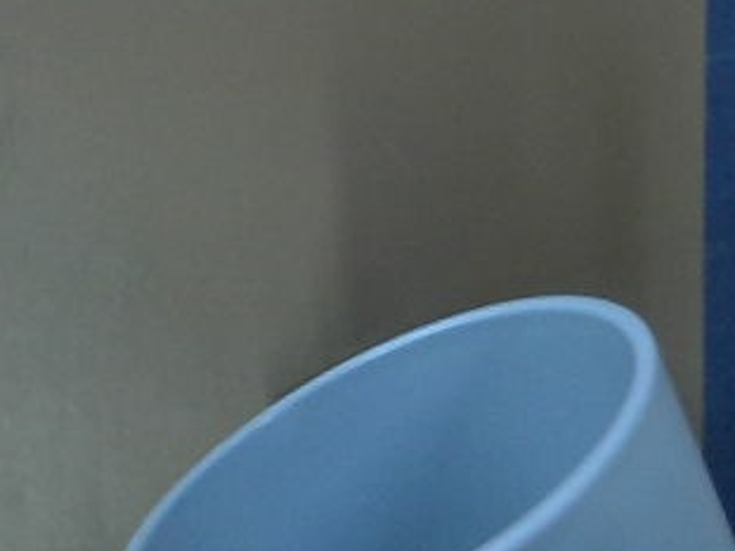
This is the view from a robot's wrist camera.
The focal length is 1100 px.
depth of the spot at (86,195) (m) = 0.180
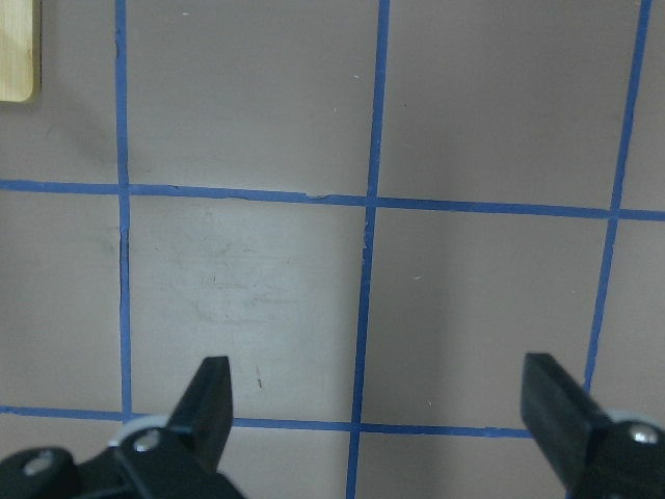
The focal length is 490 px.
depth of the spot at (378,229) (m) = 0.478
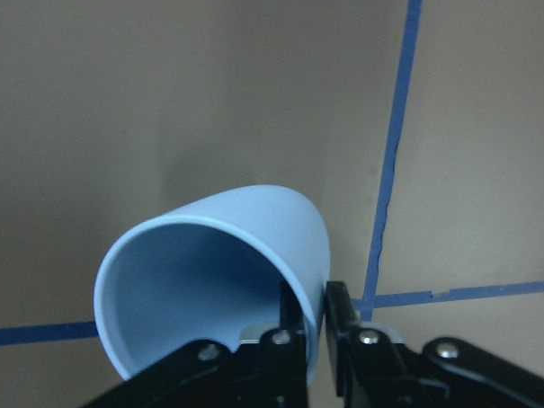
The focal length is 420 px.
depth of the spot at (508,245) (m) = 0.320
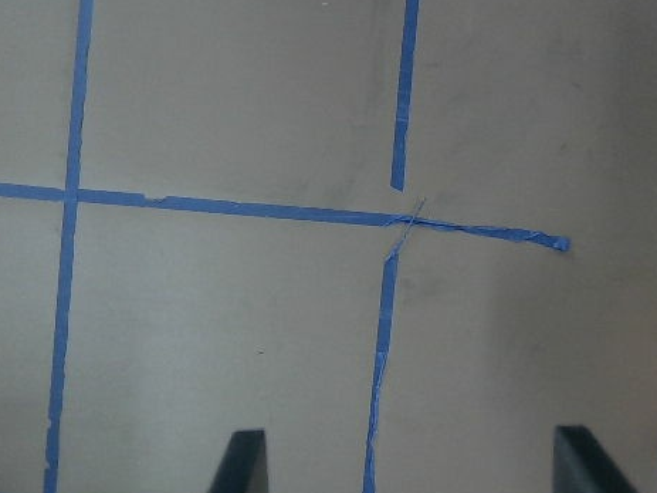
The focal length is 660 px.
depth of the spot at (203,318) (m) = 0.508
